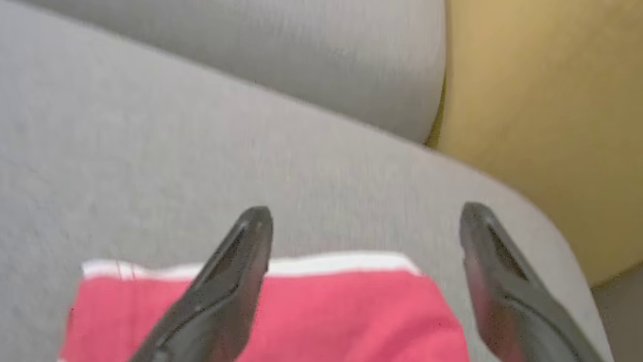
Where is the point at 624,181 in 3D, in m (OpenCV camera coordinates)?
(0.308, 0.001, 0.449)

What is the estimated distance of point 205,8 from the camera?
1.417 ft

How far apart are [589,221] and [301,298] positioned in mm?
444

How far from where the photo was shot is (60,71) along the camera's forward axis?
0.259m

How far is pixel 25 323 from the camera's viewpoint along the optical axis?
18.1 cm

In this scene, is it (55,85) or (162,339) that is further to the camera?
(55,85)

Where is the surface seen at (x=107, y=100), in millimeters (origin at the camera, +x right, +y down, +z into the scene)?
(-115, -43, 259)

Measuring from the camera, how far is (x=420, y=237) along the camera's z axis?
29.0cm

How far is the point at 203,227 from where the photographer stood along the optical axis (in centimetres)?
23.3

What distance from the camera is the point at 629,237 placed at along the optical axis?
0.518m

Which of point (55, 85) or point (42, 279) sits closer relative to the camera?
point (42, 279)

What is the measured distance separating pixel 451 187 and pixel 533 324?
272mm

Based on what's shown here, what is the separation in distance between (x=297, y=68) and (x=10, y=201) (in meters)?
0.302

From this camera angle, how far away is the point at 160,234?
0.728 ft

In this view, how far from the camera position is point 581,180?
45.8 cm

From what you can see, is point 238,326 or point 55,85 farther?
point 55,85

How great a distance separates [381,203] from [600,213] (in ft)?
1.099

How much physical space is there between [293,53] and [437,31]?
0.563ft

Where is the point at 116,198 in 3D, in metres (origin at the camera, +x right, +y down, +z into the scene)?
(-0.096, 0.008, 0.226)

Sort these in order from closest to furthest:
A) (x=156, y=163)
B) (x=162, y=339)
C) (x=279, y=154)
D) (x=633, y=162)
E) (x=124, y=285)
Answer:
(x=162, y=339) → (x=124, y=285) → (x=156, y=163) → (x=279, y=154) → (x=633, y=162)

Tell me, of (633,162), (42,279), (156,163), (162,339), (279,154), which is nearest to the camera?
(162,339)

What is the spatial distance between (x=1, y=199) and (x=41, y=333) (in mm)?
62

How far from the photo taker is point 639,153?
1.366 ft
